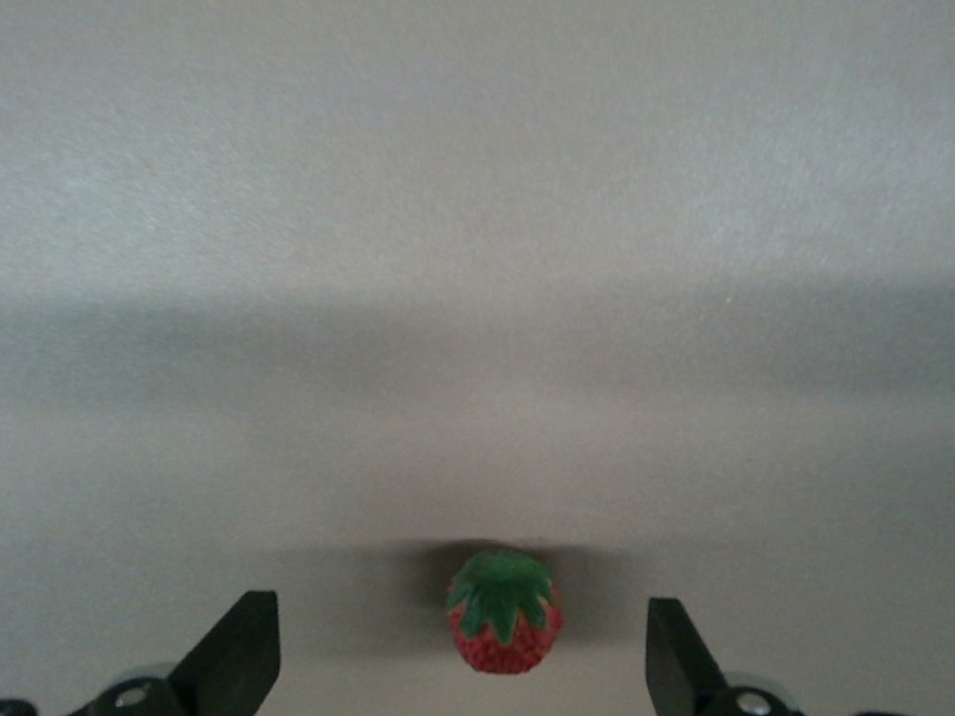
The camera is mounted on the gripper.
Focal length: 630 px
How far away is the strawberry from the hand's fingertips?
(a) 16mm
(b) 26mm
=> a
